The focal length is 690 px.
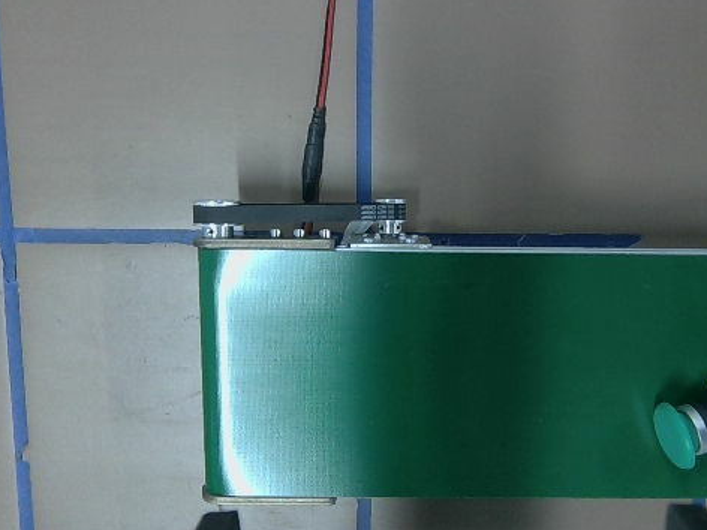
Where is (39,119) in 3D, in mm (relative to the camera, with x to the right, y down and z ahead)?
(-204, -95, 466)

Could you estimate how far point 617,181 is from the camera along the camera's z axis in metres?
0.453

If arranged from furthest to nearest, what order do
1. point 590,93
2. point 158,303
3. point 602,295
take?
point 158,303, point 590,93, point 602,295

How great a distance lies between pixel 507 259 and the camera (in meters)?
0.392

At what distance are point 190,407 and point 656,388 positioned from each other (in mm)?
306

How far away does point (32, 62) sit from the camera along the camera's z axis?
46.1 centimetres

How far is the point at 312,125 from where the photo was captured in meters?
0.454

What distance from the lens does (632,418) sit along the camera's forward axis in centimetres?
40.0

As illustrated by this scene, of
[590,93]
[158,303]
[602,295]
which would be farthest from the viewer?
[158,303]

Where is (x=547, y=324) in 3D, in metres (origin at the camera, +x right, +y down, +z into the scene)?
(0.112, 0.034, 0.395)

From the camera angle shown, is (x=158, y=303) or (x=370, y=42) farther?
(x=158, y=303)

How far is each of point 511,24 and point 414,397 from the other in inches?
9.61

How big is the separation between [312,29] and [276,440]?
0.258m

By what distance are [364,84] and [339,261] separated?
0.129 metres

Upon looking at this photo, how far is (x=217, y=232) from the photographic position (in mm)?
403

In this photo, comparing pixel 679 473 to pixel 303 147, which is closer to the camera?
pixel 679 473

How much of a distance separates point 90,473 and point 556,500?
0.331m

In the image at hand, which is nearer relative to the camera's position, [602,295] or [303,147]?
[602,295]

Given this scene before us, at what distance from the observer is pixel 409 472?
1.342 feet

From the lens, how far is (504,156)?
1.490 feet

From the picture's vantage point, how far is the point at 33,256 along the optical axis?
0.480 meters

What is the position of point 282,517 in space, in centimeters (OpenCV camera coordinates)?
(-5.1, 18.0, 49.7)

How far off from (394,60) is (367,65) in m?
0.018
